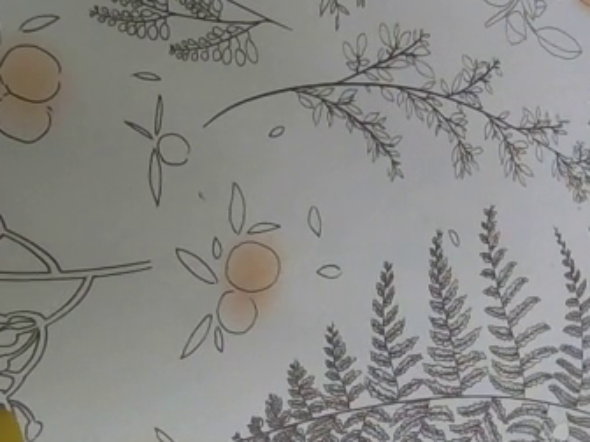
> Compute the depth of the point at <16, 65> in camera coordinates.
0.124 metres.
> For this image, determine the depth of the point at <151, 0>.
0.135 metres.
> What distance is the point at <346, 14> from the camera at?
0.158 metres.
> The point at <21, 163> is how far from the camera?
0.125 metres.
> If I'm looking through this camera, how far away is the point at <309, 418>?
0.158 metres.
> Is the point at <283, 316> more in the foreground than the point at <510, 104>?
Yes.
> Between the point at <151, 0> and the point at <346, 14>, how far is it?
0.046 metres.
